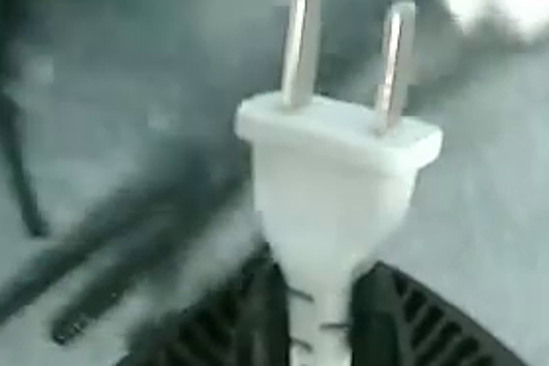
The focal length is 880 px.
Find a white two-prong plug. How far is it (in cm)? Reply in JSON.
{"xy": [339, 164], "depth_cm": 12.3}
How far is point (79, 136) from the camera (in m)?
0.191
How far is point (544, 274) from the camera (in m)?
0.202
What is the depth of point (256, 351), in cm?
11.1
